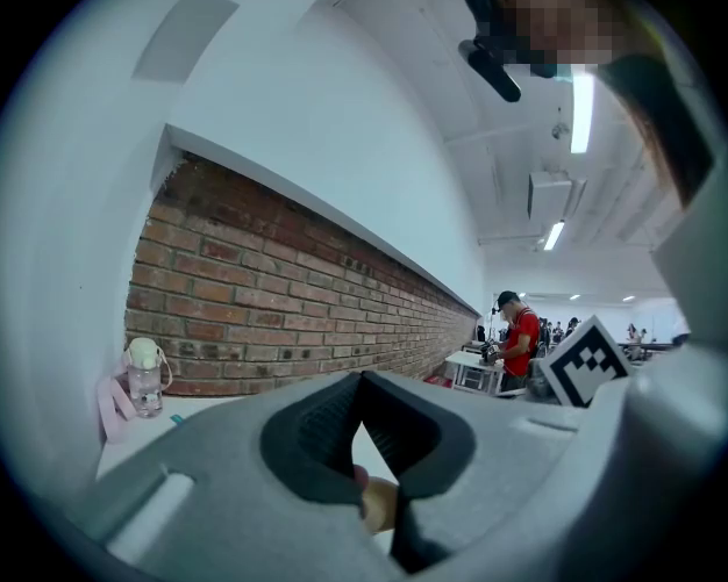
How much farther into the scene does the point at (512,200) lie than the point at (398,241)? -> 138.3 cm.
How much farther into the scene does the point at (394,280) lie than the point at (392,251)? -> 22.5 cm.
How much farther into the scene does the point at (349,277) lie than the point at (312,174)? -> 34.2 cm.
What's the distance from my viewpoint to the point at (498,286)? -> 402.0 cm.
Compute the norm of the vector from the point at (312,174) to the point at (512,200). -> 333.0 cm.
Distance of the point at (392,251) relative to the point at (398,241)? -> 6.2 cm.
